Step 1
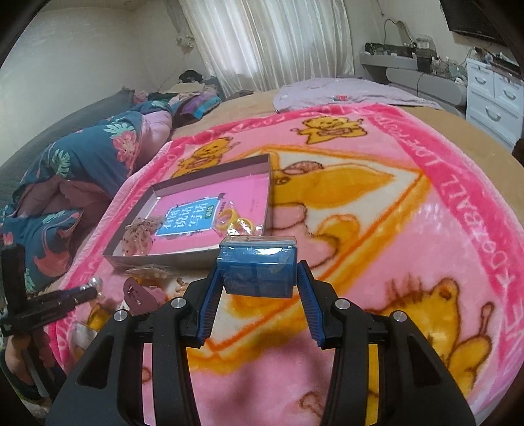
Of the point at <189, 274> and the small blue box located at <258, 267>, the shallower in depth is the small blue box located at <258, 267>.
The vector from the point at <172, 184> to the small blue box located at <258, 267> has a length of 40.8 centimeters.
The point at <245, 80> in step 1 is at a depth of 226.6 centimeters.
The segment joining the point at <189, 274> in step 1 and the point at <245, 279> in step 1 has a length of 17.6 centimeters.
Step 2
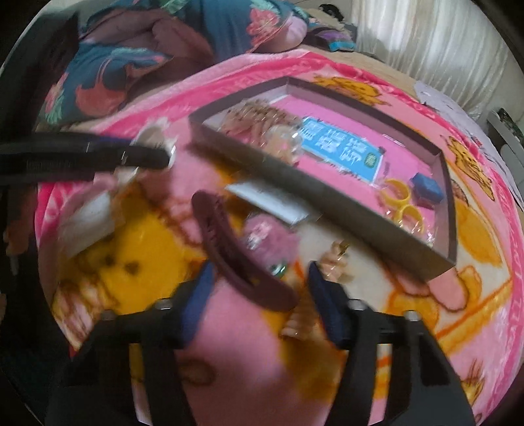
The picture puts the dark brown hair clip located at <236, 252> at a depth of 11.8 centimeters.
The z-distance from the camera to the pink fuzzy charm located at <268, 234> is 12.2 centimeters.
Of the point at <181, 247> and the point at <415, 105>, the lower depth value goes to the point at <181, 247>.
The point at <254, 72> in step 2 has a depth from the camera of 39.7 centimeters.
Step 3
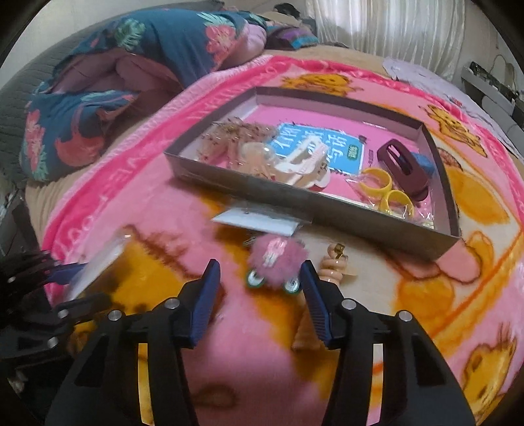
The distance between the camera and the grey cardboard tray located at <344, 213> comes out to 14.1 centimeters.
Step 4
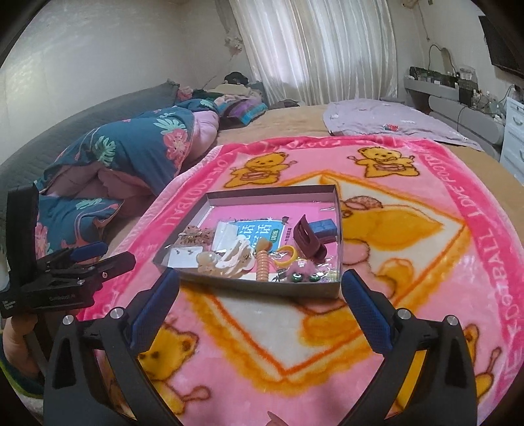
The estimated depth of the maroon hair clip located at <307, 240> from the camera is 30.0 centimeters.
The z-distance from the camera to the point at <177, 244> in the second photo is 14.7 centimeters.
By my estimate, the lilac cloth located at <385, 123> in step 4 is 71.7 centimeters from the camera.
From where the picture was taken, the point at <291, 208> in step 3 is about 16.6 centimeters away.
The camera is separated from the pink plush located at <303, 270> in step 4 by 23.2 centimeters.
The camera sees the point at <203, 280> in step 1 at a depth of 9.6 centimeters.
